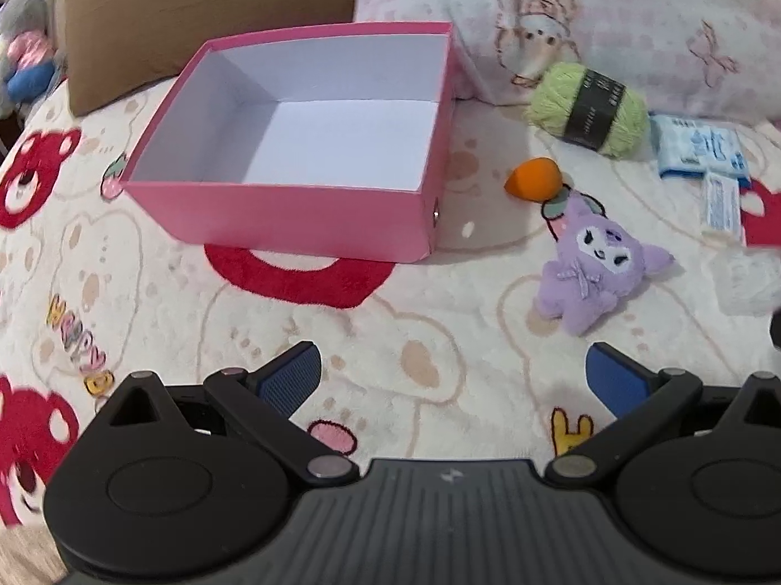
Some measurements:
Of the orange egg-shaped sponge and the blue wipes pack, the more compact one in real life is the orange egg-shaped sponge.
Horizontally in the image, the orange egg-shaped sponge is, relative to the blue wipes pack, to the left.
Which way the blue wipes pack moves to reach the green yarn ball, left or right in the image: left.
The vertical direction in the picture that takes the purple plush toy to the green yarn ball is up.
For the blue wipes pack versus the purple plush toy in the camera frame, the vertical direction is up.
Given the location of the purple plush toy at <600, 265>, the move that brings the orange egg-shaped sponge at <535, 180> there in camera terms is 0.043 m right, 0.076 m down and 0.051 m back.
